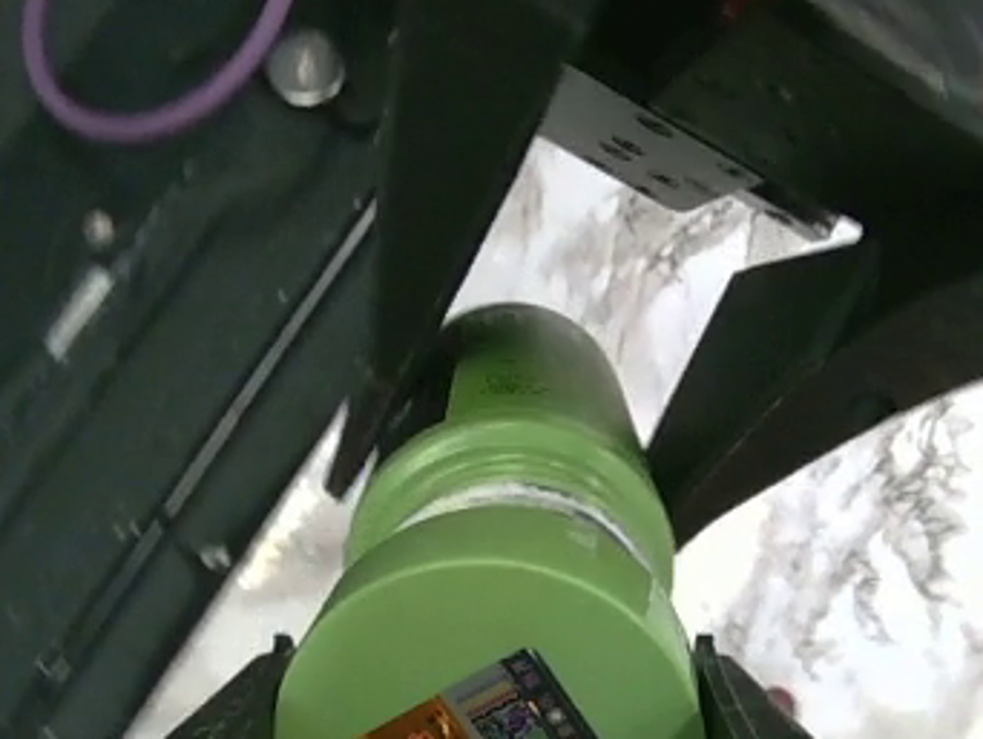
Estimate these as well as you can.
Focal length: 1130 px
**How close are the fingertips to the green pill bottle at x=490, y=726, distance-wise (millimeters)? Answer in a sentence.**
The Euclidean distance from the gripper fingertips to the green pill bottle at x=490, y=726 is 23 millimeters.

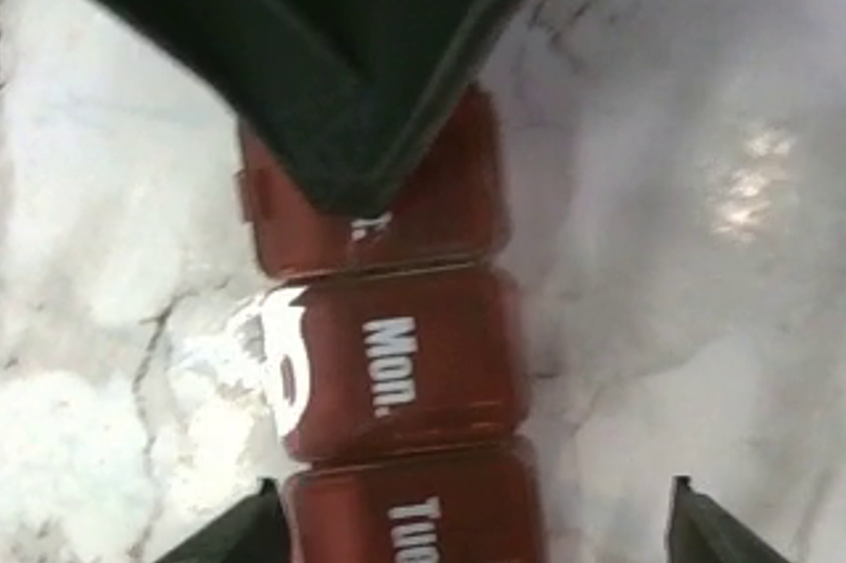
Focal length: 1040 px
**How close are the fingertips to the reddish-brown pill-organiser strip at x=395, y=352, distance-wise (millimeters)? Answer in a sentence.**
The Euclidean distance from the gripper fingertips to the reddish-brown pill-organiser strip at x=395, y=352 is 29 millimeters.

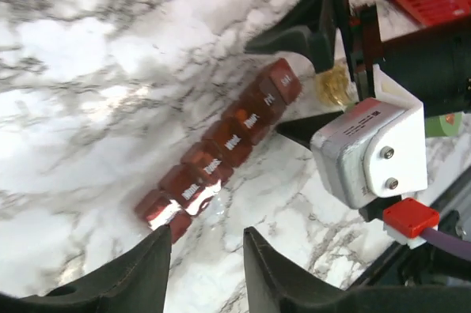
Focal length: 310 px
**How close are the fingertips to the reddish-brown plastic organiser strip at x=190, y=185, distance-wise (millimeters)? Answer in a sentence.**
The Euclidean distance from the gripper fingertips to the reddish-brown plastic organiser strip at x=190, y=185 is 104 millimeters.

